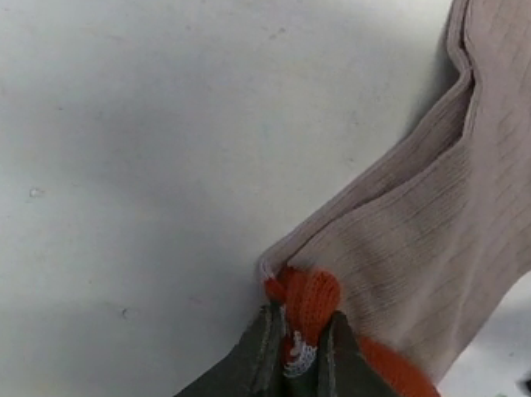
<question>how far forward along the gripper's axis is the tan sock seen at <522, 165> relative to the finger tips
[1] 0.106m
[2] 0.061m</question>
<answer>[2]</answer>
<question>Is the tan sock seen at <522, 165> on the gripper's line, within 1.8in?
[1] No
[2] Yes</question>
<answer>[1]</answer>
